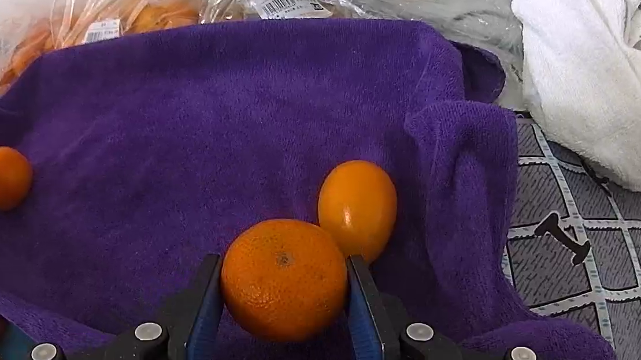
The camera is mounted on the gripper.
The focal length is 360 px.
If you scatter-plot the objects' pixel coordinates on matplotlib's default y-up axes without inverting them, which of the larger orange @ (284, 277) or the small oval orange fruit @ (358, 194) is plotted lower?
A. the larger orange
B. the small oval orange fruit
Answer: B
Measuring in pixels up from the bottom edge of the photo, is the larger orange @ (284, 277) at a lesser height than the small oval orange fruit @ (358, 194)?
A. no
B. yes
Answer: B
When the purple towel @ (159, 144) is dragged toward the photo's centre, which side of it leads, right or left?
A. right
B. left
Answer: A
